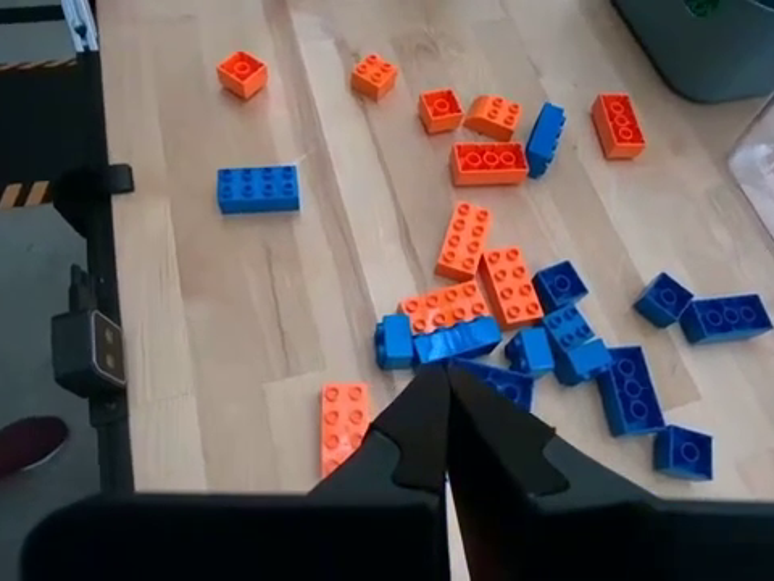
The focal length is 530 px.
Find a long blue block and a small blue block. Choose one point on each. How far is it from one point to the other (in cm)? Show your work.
Long blue block: at (724, 320), depth ≈ 42.1 cm
Small blue block: at (681, 444), depth ≈ 38.1 cm
Gap across the image ≈ 10.5 cm
Depth gap = 42.1 - 38.1 = 4.0 cm
Distance = √(gap across the image² + depth gap²) = √(10.5² + 4.0²) = 11.2 cm
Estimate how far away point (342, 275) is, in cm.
42.0
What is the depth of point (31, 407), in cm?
109.8
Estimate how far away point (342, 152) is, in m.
0.470
